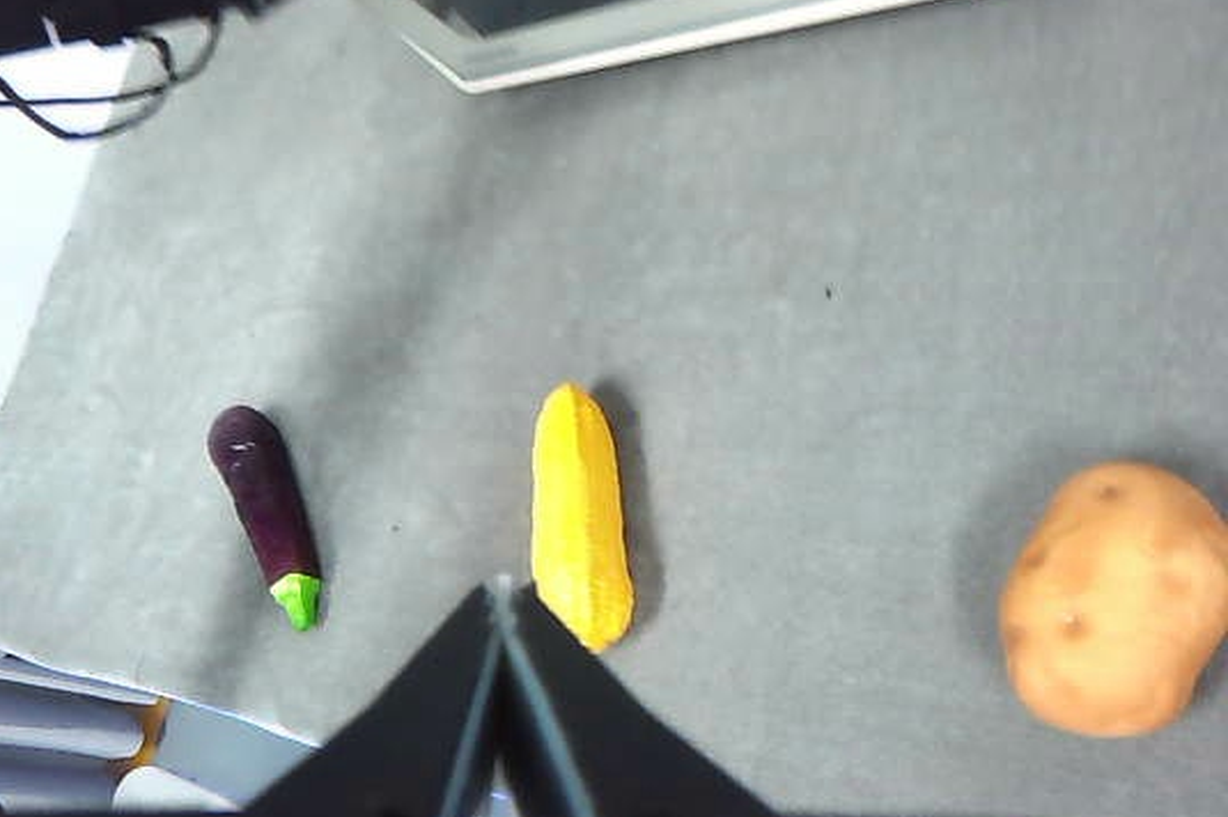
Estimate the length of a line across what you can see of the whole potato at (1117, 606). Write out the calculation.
True size ≈ 9.2 cm
Endpoints: (1051, 725), (1186, 482)
Size in the image = √((1186 - 1051)² + (725 - 482)²) = 278 px
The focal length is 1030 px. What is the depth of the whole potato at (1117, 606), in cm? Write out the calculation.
Depth = focal length × true size / size in the image = 1030 × 9.2 / 278 = 34.1 cm
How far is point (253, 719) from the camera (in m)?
0.621
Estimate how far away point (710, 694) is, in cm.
45.6
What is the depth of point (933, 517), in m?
0.426
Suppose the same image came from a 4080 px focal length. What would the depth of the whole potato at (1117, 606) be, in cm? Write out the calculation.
Depth = focal length × true size / size in the image = 4080 × 9.2 / 278 = 135.0 cm
